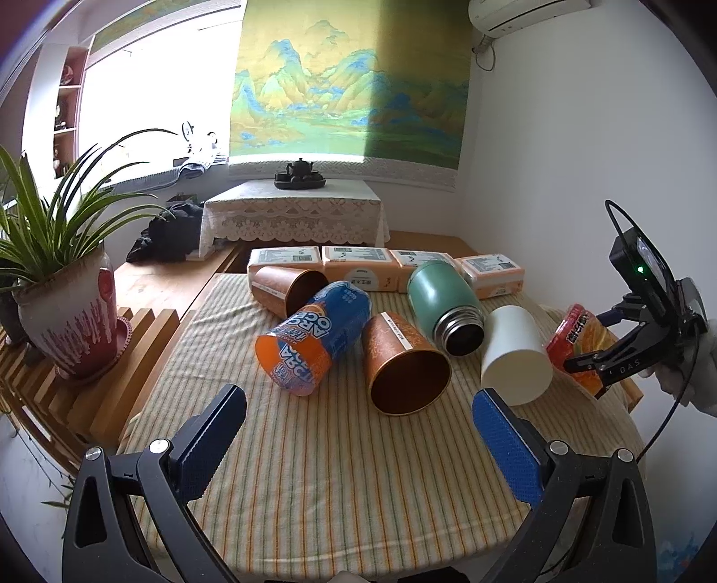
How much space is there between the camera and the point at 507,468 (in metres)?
0.072

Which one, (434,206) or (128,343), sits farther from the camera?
(434,206)

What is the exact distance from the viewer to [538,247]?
104.3cm

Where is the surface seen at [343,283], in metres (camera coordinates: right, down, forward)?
(-0.018, -0.024, 0.299)

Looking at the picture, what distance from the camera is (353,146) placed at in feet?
4.840

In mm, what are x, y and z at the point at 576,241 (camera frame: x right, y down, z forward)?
(840, -248, 811)

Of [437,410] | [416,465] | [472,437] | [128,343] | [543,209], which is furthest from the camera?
[543,209]

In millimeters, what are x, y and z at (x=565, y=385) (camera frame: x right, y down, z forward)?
(260, 101, 267)

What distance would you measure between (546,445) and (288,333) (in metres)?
0.195

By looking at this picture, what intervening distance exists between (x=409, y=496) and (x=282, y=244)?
3.393ft

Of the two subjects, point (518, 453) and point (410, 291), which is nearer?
point (518, 453)

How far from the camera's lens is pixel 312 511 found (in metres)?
0.152

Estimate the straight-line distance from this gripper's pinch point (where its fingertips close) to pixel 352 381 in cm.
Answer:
14.1

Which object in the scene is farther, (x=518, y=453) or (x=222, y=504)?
(x=222, y=504)

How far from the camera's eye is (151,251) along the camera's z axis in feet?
3.772

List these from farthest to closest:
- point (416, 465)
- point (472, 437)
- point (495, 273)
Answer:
1. point (495, 273)
2. point (472, 437)
3. point (416, 465)

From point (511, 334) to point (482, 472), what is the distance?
0.133 meters

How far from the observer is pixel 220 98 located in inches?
56.00

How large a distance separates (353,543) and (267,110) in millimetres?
1839

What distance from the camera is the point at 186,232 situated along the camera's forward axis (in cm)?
112.2

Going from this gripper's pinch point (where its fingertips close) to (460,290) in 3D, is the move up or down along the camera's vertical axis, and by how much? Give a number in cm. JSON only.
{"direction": "up", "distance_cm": 5.2}

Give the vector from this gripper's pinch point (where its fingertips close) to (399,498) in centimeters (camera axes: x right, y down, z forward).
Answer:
(2.9, 10.7, 3.6)

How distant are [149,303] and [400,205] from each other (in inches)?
60.40

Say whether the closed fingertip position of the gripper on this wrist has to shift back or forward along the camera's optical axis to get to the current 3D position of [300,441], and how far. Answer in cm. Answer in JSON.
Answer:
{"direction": "forward", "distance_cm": 7.1}

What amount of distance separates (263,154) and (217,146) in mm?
887

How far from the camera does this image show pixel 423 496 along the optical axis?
0.167m

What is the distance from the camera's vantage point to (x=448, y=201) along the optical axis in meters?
1.715
